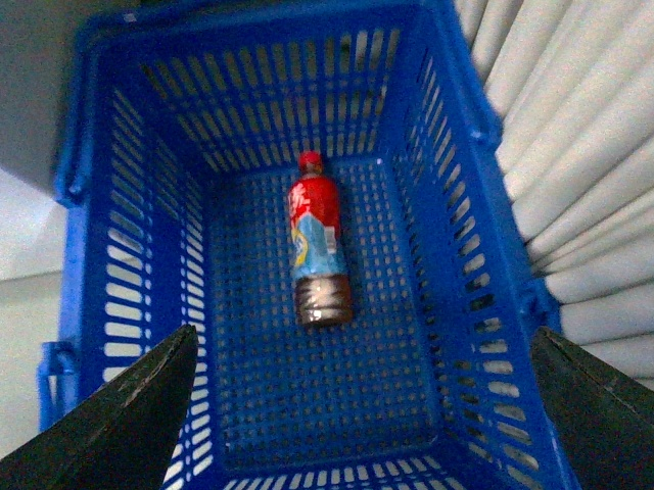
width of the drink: 6 cm
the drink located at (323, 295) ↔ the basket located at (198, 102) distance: 25 cm
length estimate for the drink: 23 cm
